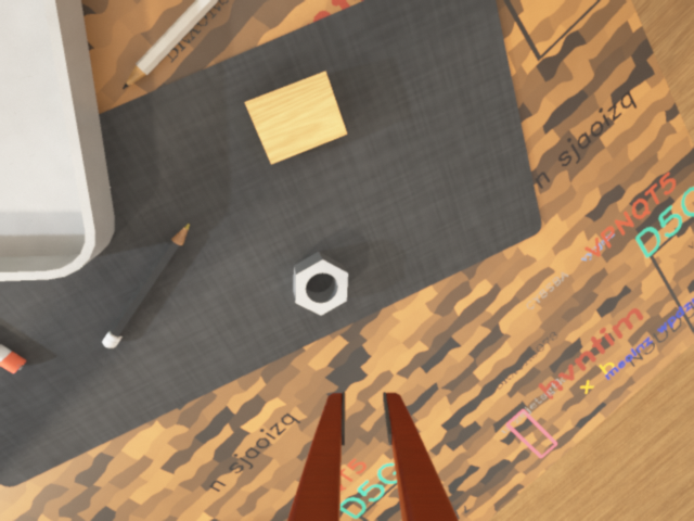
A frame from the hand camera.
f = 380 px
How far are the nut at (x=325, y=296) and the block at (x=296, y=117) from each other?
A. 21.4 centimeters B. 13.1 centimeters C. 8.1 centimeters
B.
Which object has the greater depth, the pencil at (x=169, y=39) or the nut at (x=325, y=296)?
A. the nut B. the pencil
A.
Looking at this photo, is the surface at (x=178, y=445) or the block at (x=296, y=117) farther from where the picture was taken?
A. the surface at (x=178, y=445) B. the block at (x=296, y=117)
A.
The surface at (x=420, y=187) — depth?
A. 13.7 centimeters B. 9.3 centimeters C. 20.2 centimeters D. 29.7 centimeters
D.
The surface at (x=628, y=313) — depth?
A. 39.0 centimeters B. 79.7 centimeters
A.
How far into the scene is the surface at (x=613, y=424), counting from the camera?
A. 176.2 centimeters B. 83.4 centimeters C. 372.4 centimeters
A.
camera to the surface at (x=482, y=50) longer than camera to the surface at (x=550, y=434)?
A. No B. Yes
A.
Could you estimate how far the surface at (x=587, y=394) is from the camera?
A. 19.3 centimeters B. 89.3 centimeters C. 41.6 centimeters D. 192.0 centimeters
C.
